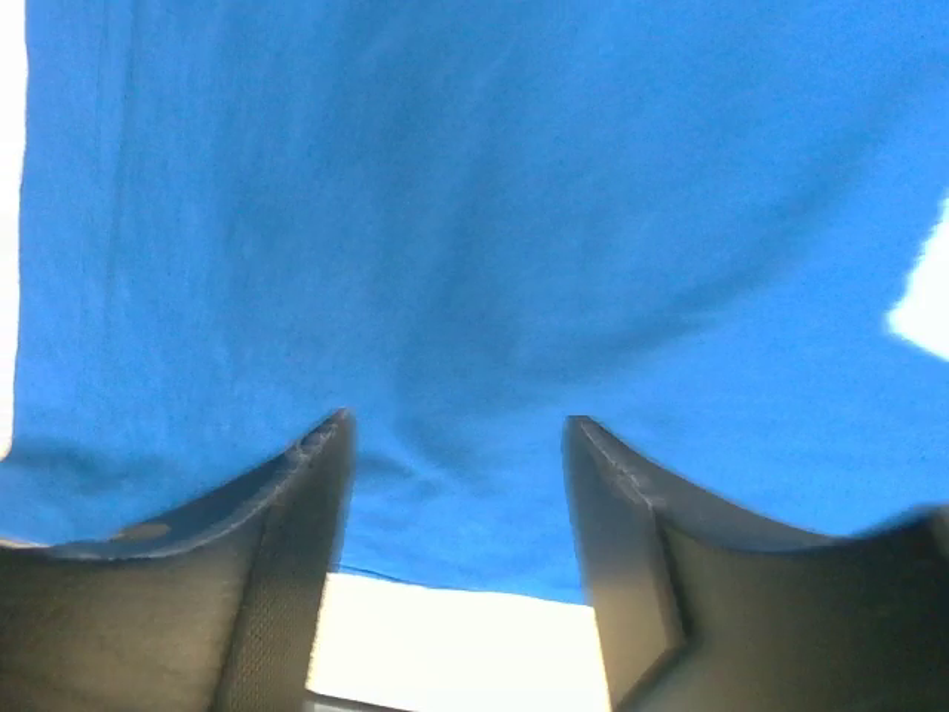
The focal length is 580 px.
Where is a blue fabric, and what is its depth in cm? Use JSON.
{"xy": [469, 223], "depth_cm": 16.9}
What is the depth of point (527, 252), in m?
0.17
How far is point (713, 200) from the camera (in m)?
0.17
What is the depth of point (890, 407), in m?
0.20
